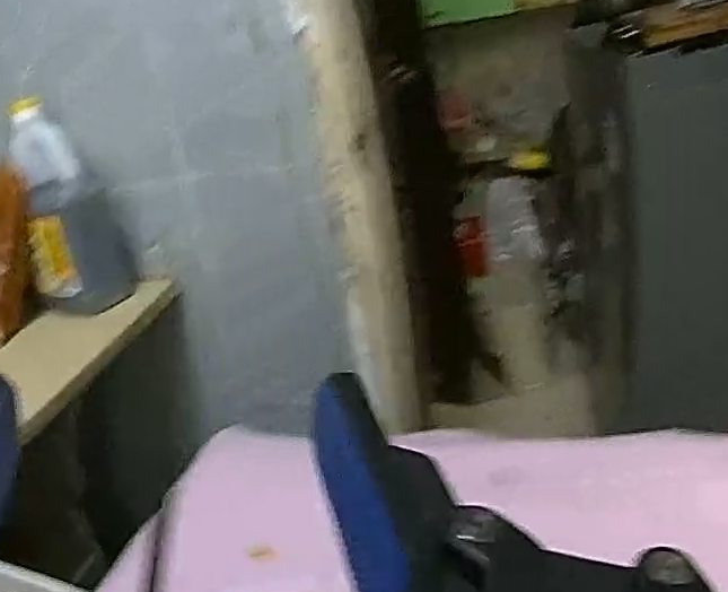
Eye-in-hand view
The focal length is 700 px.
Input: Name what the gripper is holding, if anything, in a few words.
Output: Nothing
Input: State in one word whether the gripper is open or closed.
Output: Open
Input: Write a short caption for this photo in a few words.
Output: Blurry view over a pink-covered surface beside a grey wall
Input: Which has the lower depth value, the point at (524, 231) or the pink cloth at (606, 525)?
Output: the pink cloth at (606, 525)
